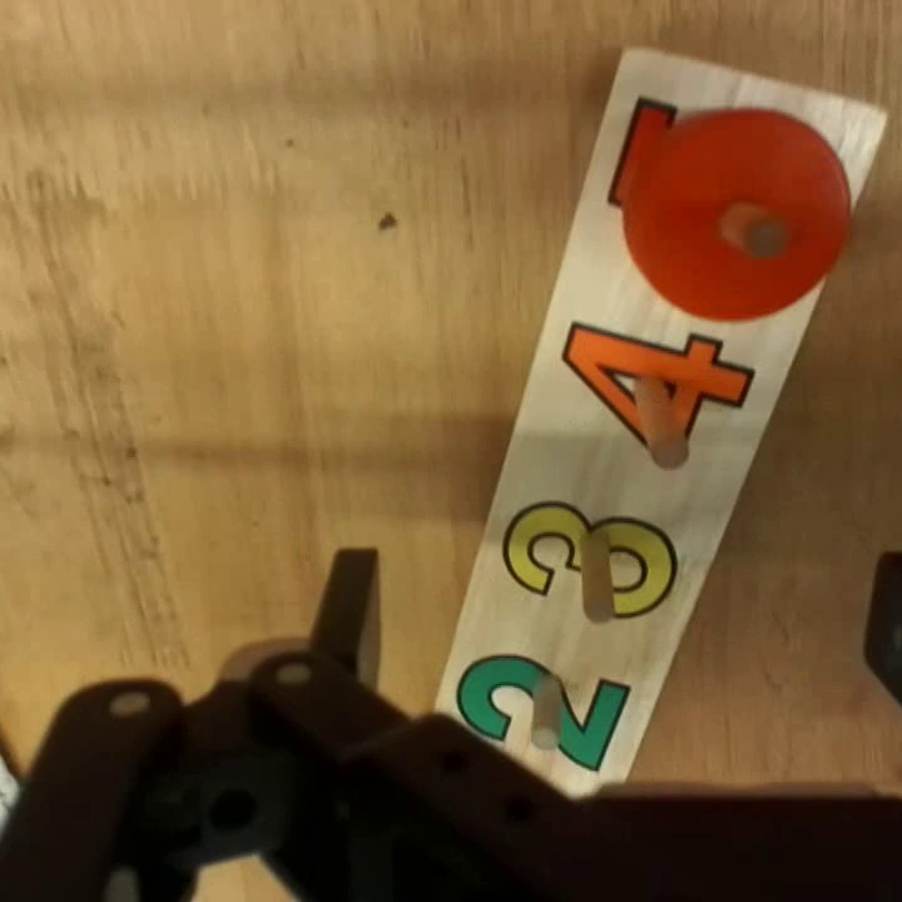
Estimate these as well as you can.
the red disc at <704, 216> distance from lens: 183 mm
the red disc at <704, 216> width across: 44 mm
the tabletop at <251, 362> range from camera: 226 mm
